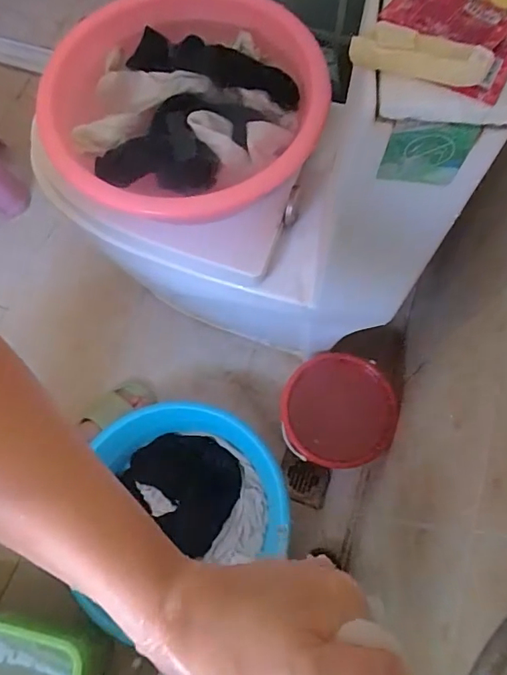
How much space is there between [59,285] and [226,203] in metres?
0.77

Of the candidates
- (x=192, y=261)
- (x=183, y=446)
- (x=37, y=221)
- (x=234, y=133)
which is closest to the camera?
(x=234, y=133)

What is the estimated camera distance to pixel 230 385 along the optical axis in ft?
3.58

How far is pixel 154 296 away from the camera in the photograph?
119.6 centimetres

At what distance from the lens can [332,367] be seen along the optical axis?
3.019 ft

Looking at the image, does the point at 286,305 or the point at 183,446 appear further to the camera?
the point at 183,446

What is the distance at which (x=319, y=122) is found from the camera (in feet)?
1.92

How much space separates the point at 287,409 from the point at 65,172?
586 mm

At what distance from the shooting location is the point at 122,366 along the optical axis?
1.18 meters

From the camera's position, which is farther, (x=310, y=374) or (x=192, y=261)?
(x=310, y=374)

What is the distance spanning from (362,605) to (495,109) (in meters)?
0.33

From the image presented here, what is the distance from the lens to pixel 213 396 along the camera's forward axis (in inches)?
43.33

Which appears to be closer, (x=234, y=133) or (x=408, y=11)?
(x=408, y=11)

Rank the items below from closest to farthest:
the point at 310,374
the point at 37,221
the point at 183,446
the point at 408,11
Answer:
the point at 408,11 < the point at 310,374 < the point at 183,446 < the point at 37,221

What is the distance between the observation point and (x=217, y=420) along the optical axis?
0.93 metres

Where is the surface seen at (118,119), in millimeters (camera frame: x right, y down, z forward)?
(-194, -312, 673)

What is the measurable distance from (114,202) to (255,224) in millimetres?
217

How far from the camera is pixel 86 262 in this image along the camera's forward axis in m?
1.20

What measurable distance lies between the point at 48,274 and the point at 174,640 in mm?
1158

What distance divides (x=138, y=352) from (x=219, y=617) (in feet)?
3.39

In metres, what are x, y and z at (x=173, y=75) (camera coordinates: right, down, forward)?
(-0.117, -0.383, 0.686)

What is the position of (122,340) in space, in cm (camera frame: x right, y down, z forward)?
(-33.4, 0.8, 119.3)

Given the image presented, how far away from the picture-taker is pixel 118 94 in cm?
68.1
